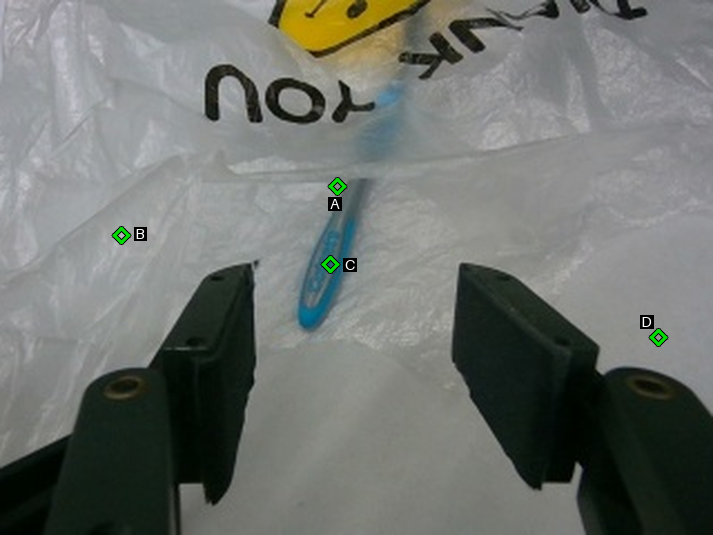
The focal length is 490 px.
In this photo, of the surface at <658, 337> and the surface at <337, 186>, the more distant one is the surface at <337, 186>.
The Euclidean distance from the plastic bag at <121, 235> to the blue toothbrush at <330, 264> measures 9 centimeters.
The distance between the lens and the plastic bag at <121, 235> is 20 centimeters.
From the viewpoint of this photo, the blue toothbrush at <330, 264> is 19 centimeters away.
